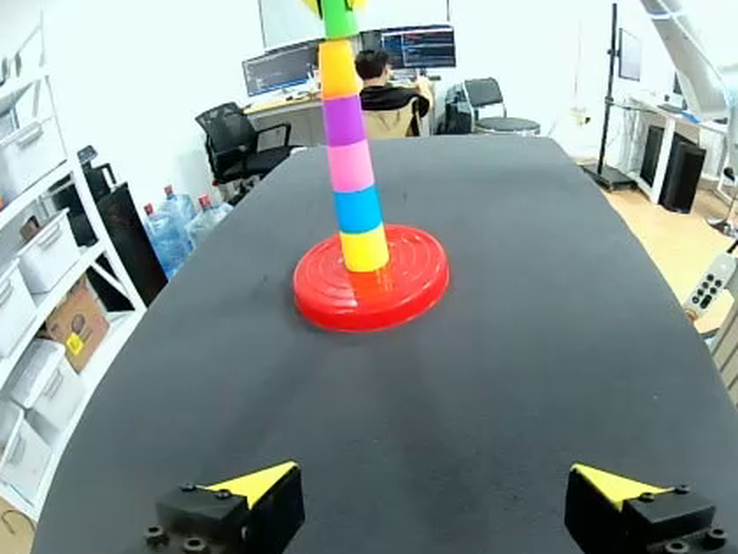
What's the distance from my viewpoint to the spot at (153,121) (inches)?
About 86.0 inches
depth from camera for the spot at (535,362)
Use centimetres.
About 28.3 centimetres
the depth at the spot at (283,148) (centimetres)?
About 262.0 centimetres
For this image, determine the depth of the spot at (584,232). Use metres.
About 0.445 metres
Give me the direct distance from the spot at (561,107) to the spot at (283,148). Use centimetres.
About 243.1 centimetres
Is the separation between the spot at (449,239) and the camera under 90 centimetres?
Yep
